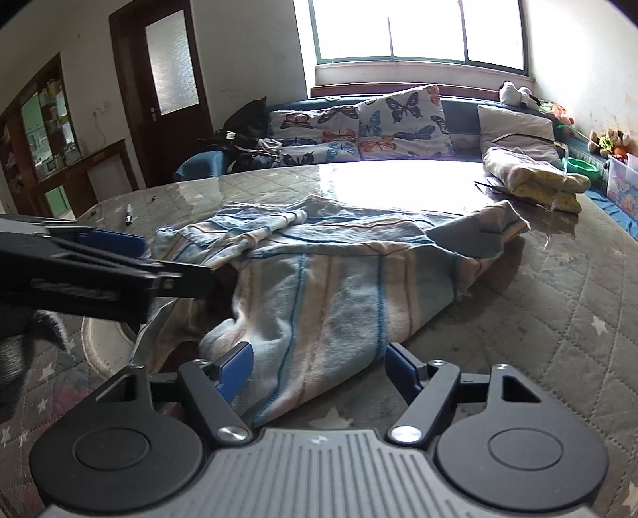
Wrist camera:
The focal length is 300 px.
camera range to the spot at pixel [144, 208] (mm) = 544
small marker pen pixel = [128, 214]
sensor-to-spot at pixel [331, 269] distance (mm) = 234
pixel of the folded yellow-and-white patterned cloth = [534, 175]
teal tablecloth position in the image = Teal tablecloth not visible.
